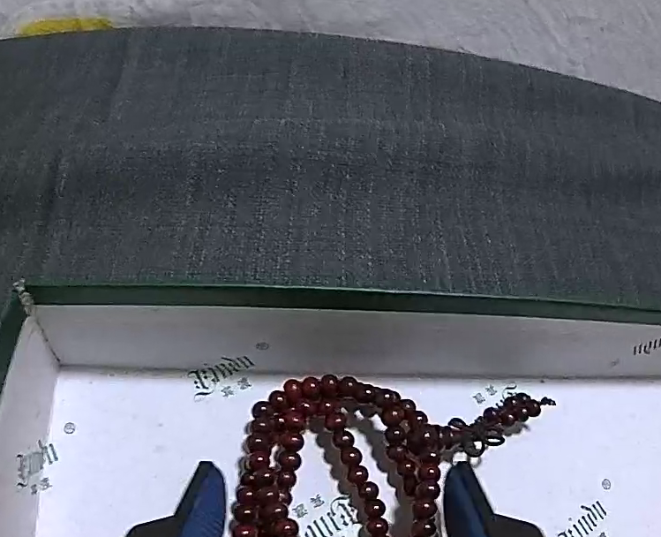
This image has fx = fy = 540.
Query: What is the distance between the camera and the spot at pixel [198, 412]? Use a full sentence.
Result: The range from the camera to the spot at pixel [198, 412] is 131 millimeters.
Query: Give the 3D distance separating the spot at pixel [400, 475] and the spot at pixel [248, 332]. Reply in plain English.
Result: Straight-line distance, the spot at pixel [400, 475] to the spot at pixel [248, 332]: 51 millimeters.
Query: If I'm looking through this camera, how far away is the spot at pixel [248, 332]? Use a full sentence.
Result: The spot at pixel [248, 332] has a depth from the camera of 126 millimeters.
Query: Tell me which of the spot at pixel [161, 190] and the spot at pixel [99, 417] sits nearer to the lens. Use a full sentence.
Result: Of the spot at pixel [161, 190] and the spot at pixel [99, 417], nearest the camera position is the spot at pixel [99, 417].
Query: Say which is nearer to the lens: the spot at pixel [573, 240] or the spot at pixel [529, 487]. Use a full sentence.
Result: Of the spot at pixel [573, 240] and the spot at pixel [529, 487], the shallower in depth is the spot at pixel [529, 487].
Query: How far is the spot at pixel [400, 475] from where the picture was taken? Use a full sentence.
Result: The spot at pixel [400, 475] is at a depth of 125 millimeters.
